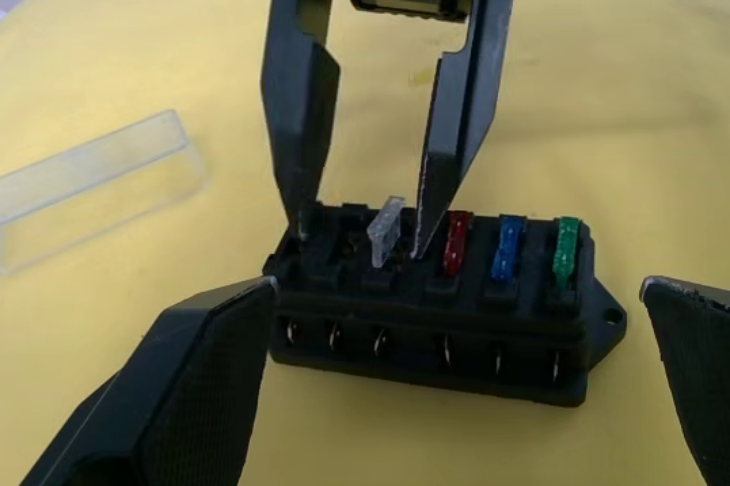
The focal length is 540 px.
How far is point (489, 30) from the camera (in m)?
0.137
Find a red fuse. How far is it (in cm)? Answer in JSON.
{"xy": [459, 219], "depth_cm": 14.9}
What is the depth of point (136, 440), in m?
0.056
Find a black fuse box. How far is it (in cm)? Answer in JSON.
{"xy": [520, 338], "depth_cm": 13.4}
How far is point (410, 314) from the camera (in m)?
0.139
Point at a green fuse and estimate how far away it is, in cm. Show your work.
Position in the image: (567, 226)
Edge pixels: (560, 289), (569, 218)
Span in the image = √((569 - 560)² + (289 - 218)²) = 72 px
True span ≈ 1.8 cm
Depth = focal length · true span / span in the image = 540 · 1.8 / 72 = 13.5 cm
